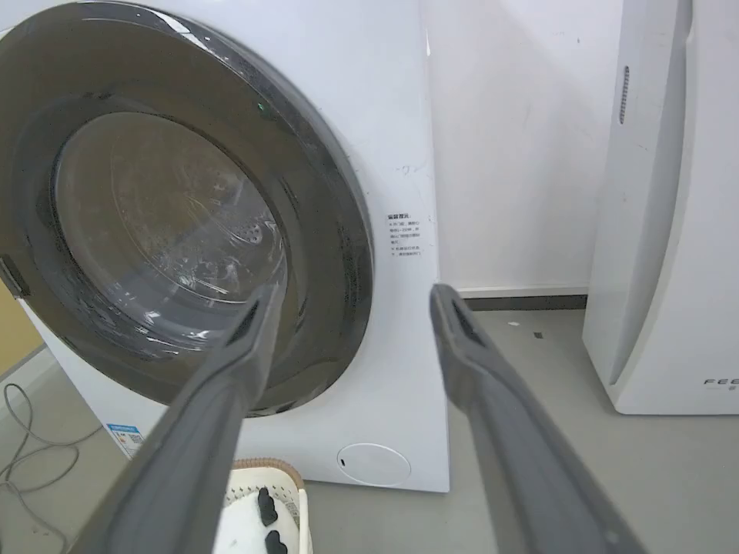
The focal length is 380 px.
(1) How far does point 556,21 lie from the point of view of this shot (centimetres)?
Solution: It's roughly 68.4 cm from the lens.
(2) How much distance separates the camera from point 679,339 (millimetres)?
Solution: 579 mm.
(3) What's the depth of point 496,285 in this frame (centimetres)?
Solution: 98.3 cm.
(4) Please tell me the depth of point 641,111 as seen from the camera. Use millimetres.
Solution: 513 mm from the camera.
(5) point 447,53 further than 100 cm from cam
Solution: Nope.
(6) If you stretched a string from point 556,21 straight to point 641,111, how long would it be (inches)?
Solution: That's roughly 11.6 in.
